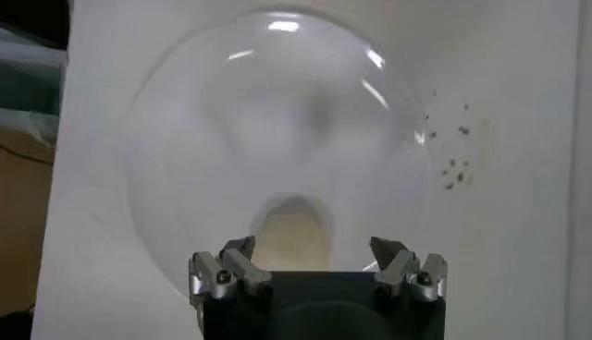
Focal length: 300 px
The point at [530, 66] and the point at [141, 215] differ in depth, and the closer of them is the point at [141, 215].
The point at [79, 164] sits 30 cm from the camera.
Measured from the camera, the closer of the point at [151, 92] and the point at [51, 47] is the point at [151, 92].
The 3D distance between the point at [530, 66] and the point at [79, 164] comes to 53 cm.
